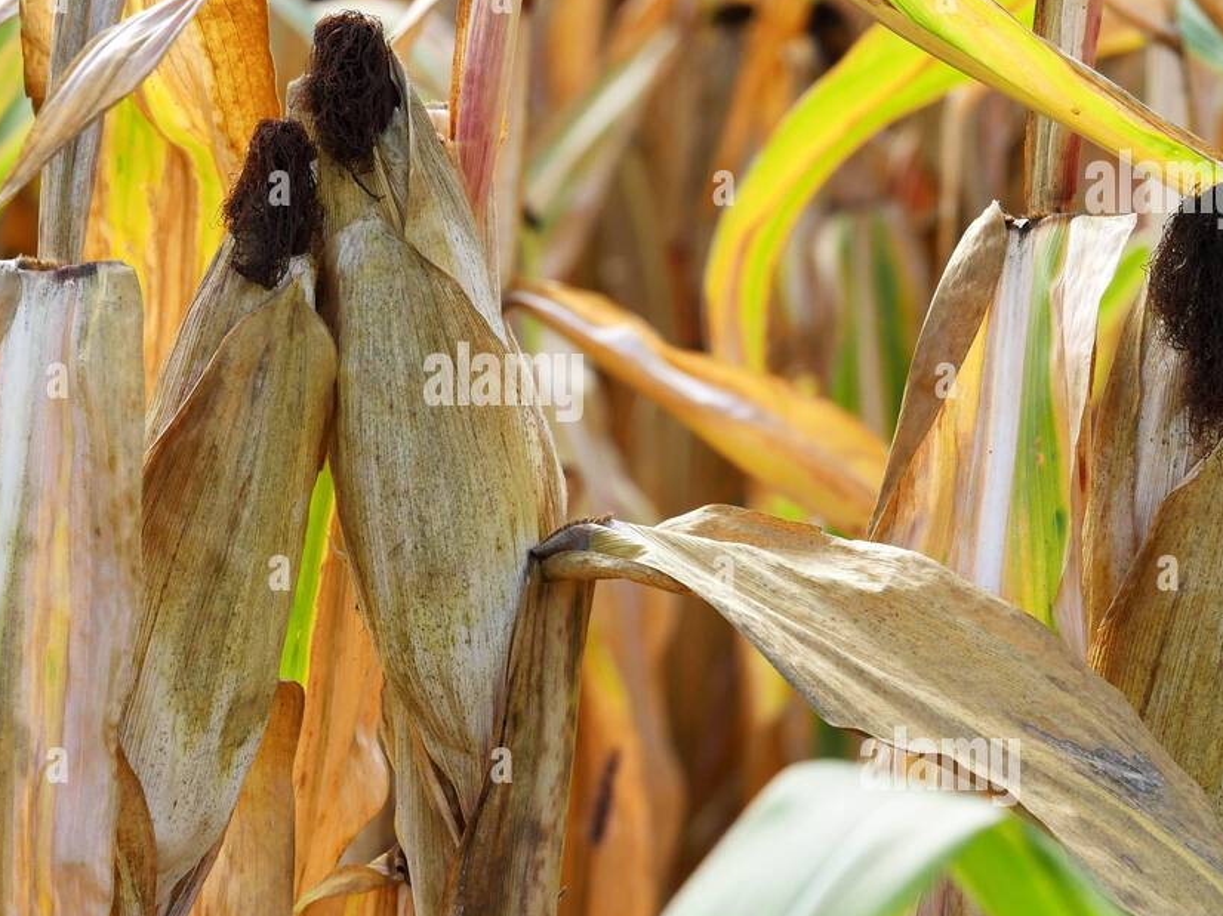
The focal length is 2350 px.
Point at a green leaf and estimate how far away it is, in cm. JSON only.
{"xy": [863, 888], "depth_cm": 51.0}
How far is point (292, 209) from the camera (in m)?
0.64
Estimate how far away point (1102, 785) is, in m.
0.61
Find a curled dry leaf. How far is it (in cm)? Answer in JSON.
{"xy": [960, 697], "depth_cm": 62.1}
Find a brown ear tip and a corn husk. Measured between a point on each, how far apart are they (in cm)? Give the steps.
Brown ear tip: at (1210, 299), depth ≈ 66.4 cm
Corn husk: at (428, 486), depth ≈ 63.9 cm
Difference in the image plane ≈ 22.6 cm
Depth difference = 66.4 − 63.9 = 2.5 cm
Total distance = √(difference in the image plane² + depth difference²) = √(22.6² + 2.5²) = 22.7 cm
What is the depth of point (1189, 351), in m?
0.67
